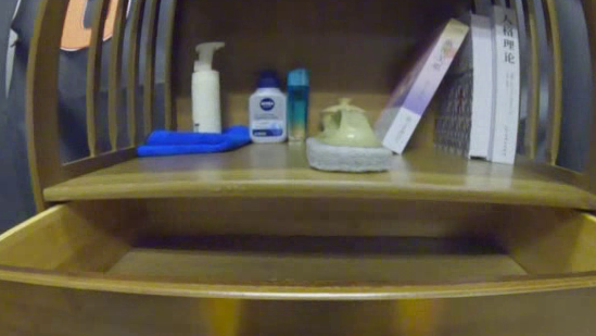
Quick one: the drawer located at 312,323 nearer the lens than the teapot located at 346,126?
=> Yes
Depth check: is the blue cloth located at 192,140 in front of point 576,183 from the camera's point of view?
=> No
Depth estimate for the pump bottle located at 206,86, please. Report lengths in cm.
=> Roughly 53.5 cm
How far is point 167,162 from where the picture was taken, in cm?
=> Roughly 41.0 cm
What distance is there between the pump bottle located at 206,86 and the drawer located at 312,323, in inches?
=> Roughly 19.5 in
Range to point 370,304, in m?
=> Roughly 0.111 m
